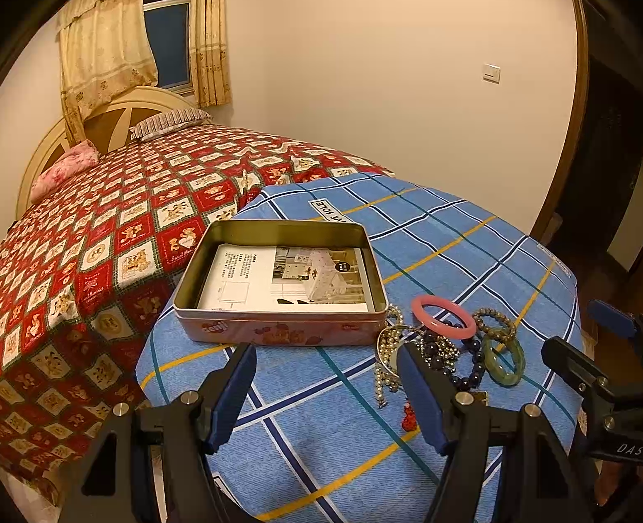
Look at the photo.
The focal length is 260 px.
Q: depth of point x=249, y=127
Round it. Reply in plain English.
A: Its depth is about 221 cm.
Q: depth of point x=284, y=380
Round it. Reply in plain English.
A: Its depth is about 20 cm.
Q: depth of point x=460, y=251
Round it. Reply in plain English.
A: Its depth is about 35 cm.
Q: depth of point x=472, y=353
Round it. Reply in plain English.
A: Its depth is about 22 cm.
